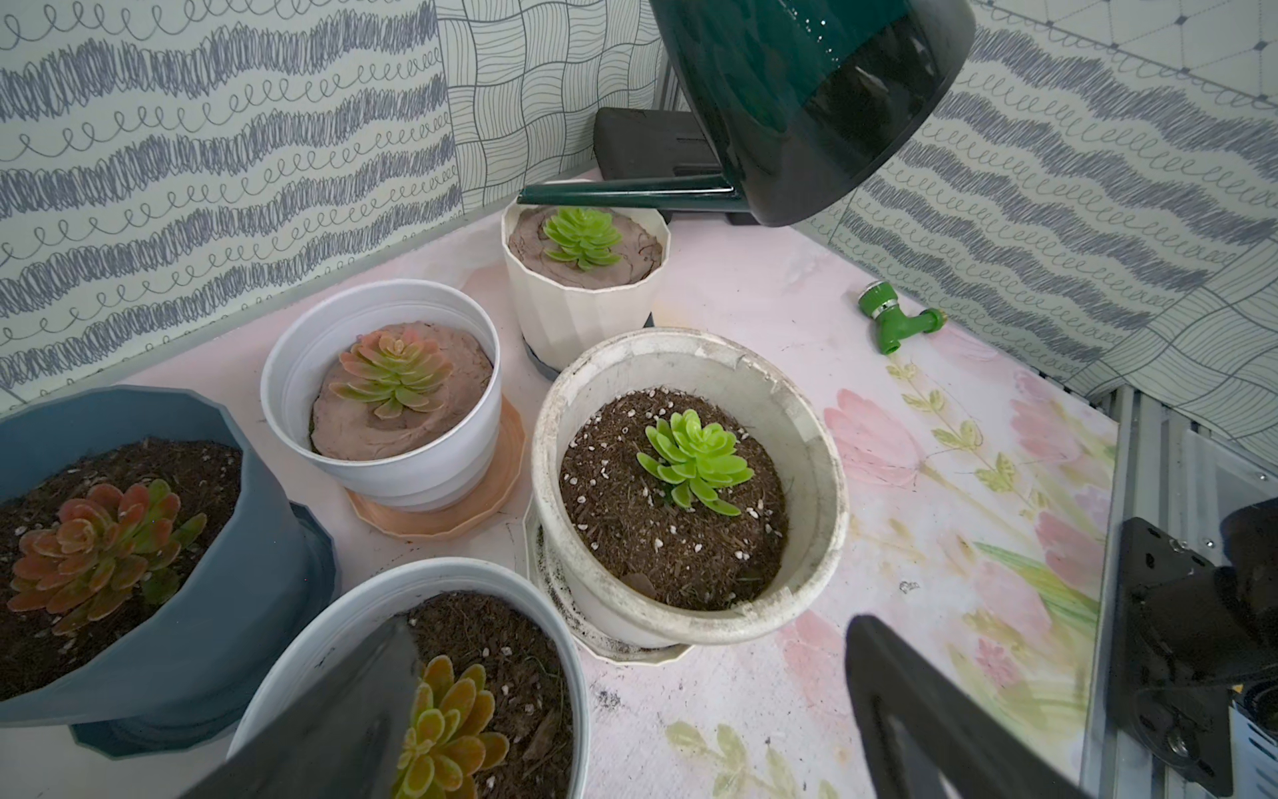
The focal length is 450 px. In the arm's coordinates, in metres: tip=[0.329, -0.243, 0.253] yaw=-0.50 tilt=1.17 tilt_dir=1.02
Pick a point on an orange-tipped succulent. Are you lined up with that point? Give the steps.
Orange-tipped succulent: pixel (450, 721)
Where the gripper would land if lowered straight down: (593, 742)
Offset right in the image ≈ -0.060 m
Offset up in the image ≈ -0.002 m
Image right, in the arm's axes = (cos(yaw), sin(yaw)) = (cos(-0.50), sin(-0.50)) = (0.878, -0.479)
Image up, in the arm's axes = (-sin(yaw), cos(yaw)) = (0.479, 0.878)
Move = offset right × image right + offset up × image up = -0.060 × (0.878, -0.479) + (-0.002) × (0.479, 0.878) = (-0.054, 0.027) m
Goal = tip + move = (0.329, -0.243) + (-0.054, 0.027) = (0.275, -0.216) m
Length of the move = √((-0.054)² + 0.027²) = 0.060 m
Lined up (within 0.02 m)? 0.060 ≥ 0.02, so no
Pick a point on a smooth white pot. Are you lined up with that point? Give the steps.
Smooth white pot: pixel (387, 470)
Where the gripper would land if lowered straight down: (593, 742)
Offset right in the image ≈ -0.116 m
Offset up in the image ≈ 0.100 m
Image right, in the arm's axes = (cos(yaw), sin(yaw)) = (cos(-0.50), sin(-0.50)) = (0.878, -0.479)
Image up, in the arm's axes = (-sin(yaw), cos(yaw)) = (0.479, 0.878)
Move = offset right × image right + offset up × image up = -0.116 × (0.878, -0.479) + 0.100 × (0.479, 0.878) = (-0.054, 0.143) m
Goal = tip + move = (0.329, -0.243) + (-0.054, 0.143) = (0.275, -0.100) m
Length of the move = √((-0.054)² + 0.143²) = 0.153 m
Lined up (within 0.02 m)? 0.153 ≥ 0.02, so no
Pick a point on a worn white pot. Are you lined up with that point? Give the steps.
Worn white pot: pixel (691, 345)
Where the gripper would land if lowered straight down: (593, 742)
Offset right in the image ≈ 0.048 m
Offset up in the image ≈ 0.180 m
Image right, in the arm's axes = (cos(yaw), sin(yaw)) = (cos(-0.50), sin(-0.50)) = (0.878, -0.479)
Image up, in the arm's axes = (-sin(yaw), cos(yaw)) = (0.479, 0.878)
Move = offset right × image right + offset up × image up = 0.048 × (0.878, -0.479) + 0.180 × (0.479, 0.878) = (0.128, 0.135) m
Goal = tip + move = (0.329, -0.243) + (0.128, 0.135) = (0.457, -0.108) m
Length of the move = √(0.128² + 0.135²) = 0.186 m
Lined up (within 0.02 m)? 0.186 ≥ 0.02, so no
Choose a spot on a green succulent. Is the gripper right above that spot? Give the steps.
Green succulent: pixel (695, 460)
Where the gripper would land if lowered straight down: (593, 742)
Offset right in the image ≈ 0.047 m
Offset up in the image ≈ 0.111 m
Image right, in the arm's axes = (cos(yaw), sin(yaw)) = (cos(-0.50), sin(-0.50)) = (0.878, -0.479)
Image up, in the arm's axes = (-sin(yaw), cos(yaw)) = (0.479, 0.878)
Move = offset right × image right + offset up × image up = 0.047 × (0.878, -0.479) + 0.111 × (0.479, 0.878) = (0.094, 0.075) m
Goal = tip + move = (0.329, -0.243) + (0.094, 0.075) = (0.423, -0.168) m
Length of the move = √(0.094² + 0.075²) = 0.120 m
Lined up (within 0.02 m)? 0.120 ≥ 0.02, so no
